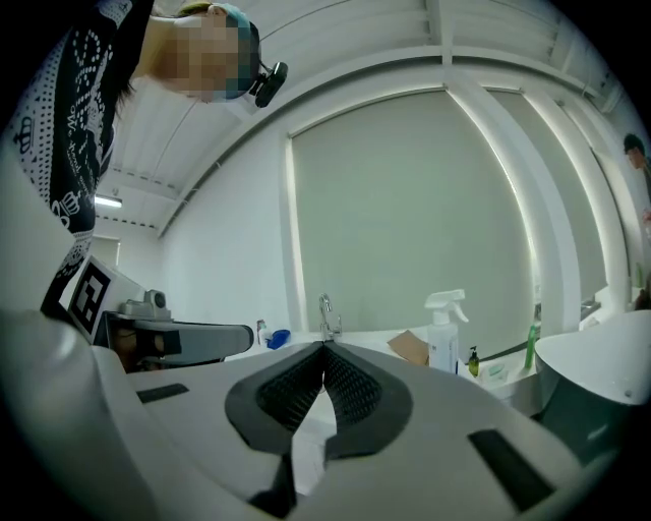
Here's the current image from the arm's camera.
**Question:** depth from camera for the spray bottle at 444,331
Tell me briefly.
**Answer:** The spray bottle at 444,331 lies at roughly 8.9 inches from the camera.

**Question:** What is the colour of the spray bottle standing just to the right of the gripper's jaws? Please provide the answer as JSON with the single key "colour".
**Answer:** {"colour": "white"}

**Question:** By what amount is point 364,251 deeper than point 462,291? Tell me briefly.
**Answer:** How much farther point 364,251 is than point 462,291 from the camera: 27.6 inches.

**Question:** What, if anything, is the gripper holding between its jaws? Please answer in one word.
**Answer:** Nothing

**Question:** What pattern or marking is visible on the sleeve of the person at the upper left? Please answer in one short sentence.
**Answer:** The black sleeve bears a white print that includes crowns and dots.

